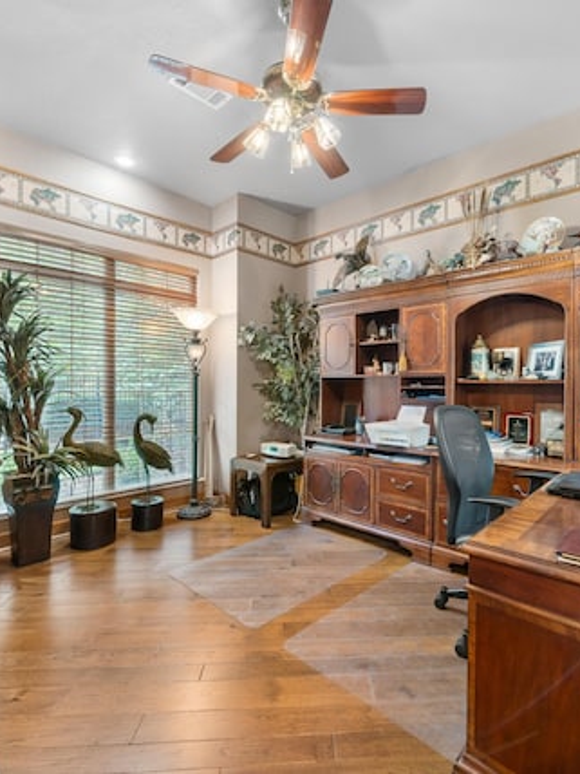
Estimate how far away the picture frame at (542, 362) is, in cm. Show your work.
Edges: (546, 341), (546, 379)
Real span: about 25.7 cm
Span in the image = 379 - 341 = 38 px
Focal length: about 420 px
Depth = focal length * real span / span in the image = 420 * 25.7 / 38 = 284.1 cm
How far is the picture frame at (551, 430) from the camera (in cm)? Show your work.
Edges: (549, 403), (549, 456)
Real span: about 35.2 cm
Span in the image = 456 - 403 = 53 px
Depth = focal length * real span / span in the image = 420 * 35.2 / 53 = 278.9 cm
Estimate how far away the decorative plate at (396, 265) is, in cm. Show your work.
Edges: (381, 267), (415, 267)
Real span: about 26.7 cm
Span in the image = 415 - 381 = 34 px
Depth = focal length * real span / span in the image = 420 * 26.7 / 34 = 329.8 cm
